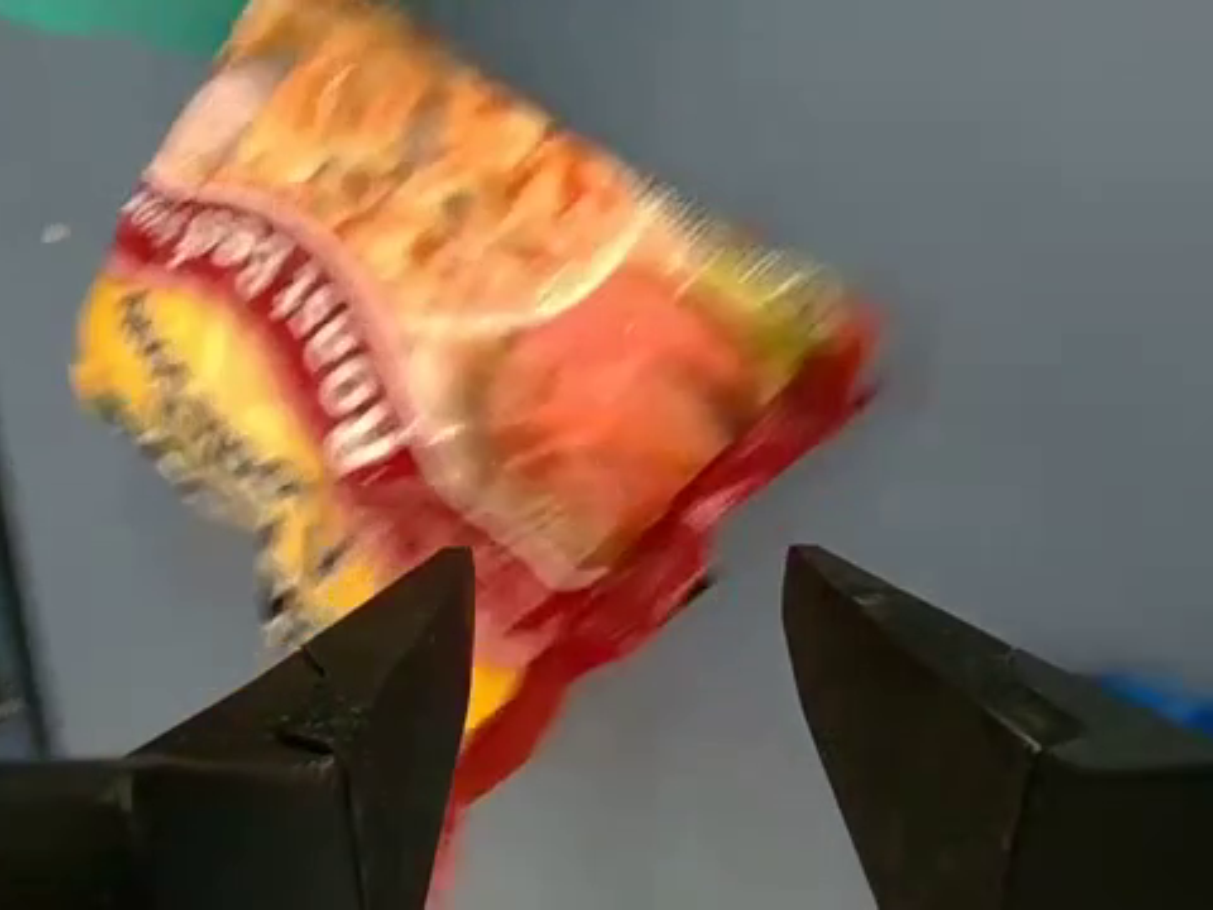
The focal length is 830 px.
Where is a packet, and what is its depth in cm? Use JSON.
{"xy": [438, 342], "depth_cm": 10.9}
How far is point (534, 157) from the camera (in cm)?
11.1
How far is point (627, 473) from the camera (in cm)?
10.8
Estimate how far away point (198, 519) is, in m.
0.21
